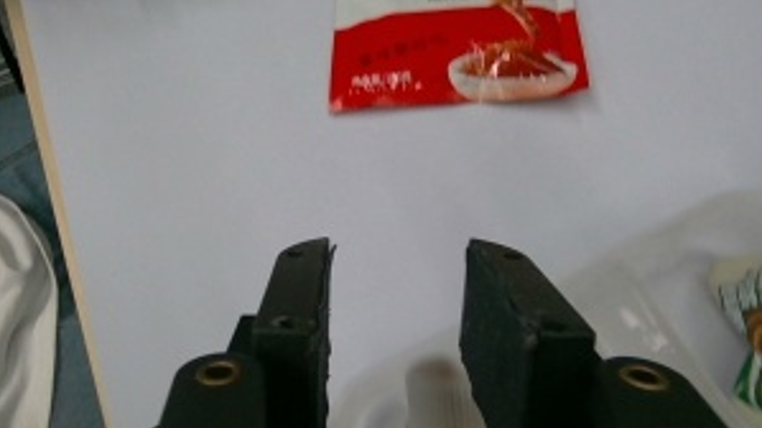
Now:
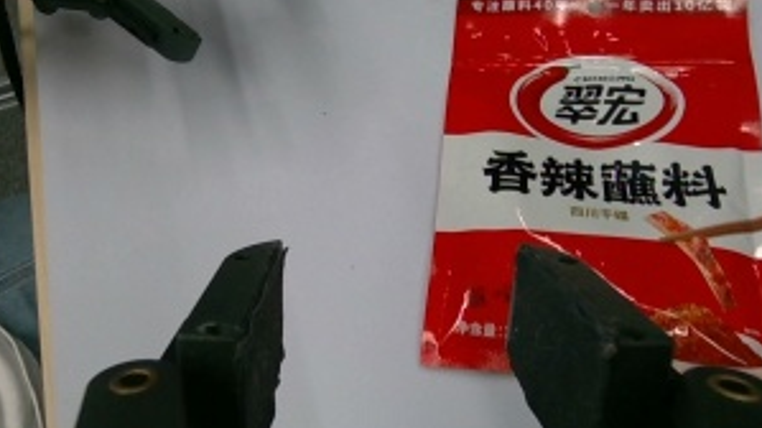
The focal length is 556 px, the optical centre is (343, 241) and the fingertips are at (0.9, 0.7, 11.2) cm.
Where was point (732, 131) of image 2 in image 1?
out of view
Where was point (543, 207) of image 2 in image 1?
[409, 0]
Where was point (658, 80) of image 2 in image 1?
out of view
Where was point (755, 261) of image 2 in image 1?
[557, 13]
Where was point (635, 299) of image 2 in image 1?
[473, 41]
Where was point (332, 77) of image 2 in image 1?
out of view
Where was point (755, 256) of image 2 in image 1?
[557, 11]
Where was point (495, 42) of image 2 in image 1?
out of view
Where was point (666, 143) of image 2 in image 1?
out of view
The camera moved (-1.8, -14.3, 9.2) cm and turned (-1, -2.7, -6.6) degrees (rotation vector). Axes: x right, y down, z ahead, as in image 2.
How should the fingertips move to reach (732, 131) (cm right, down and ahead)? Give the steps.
Same point in image 1: out of view, so can't triangulate
Depth ≈ 27.7 cm
Right of the camera ≈ 19.6 cm
Down from the camera ≈ -5.6 cm
From the fingertips = (right, down, depth) - fingertips = (19.6, -5.6, 27.7) - (0.9, 0.7, 11.2) = (18.7, -6.3, 16.5) cm
Is that point where the fingertips would close? no
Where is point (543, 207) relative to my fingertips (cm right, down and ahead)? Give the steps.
Same point in image 1: (409, 0)
Lens distortion: small
With the camera's turn undone = (409, 0) rotated by (1, 2.7, 6.6) degrees = (465, -3)
Shift in y = -3 - 207 = -210 px
Pixels from centre = -3 - 241 = -244 px
Depth = (focal length · move down - pixels from centre · move ahead) / shift = (556 · (-14.3) - (-244) · 9.2) / (-210) = (-7950.8 - (-2244.8)) / (-210) = -5706 / (-210) = 27.2 cm
Right of the camera = (x - centre x) · depth / focal length = (543 - 343) · 27.2 / 556 = 9.8 cm
Down from the camera = (y - centre y) · depth / focal length = (207 - 241) · 27.2 / 556 = -1.7 cm
From the fingertips = (right, down, depth) - fingertips = (9.8, -1.7, 27.2) - (0.9, 0.7, 11.2) = (8.9, -2.4, 16.0) cm
Is that point where the fingertips would close? no
